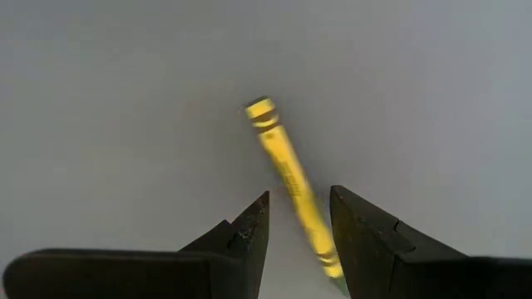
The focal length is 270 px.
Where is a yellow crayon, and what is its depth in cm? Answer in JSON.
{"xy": [263, 115], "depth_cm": 10.3}
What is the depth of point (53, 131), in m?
0.098
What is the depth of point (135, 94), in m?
0.098
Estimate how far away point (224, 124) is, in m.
0.103
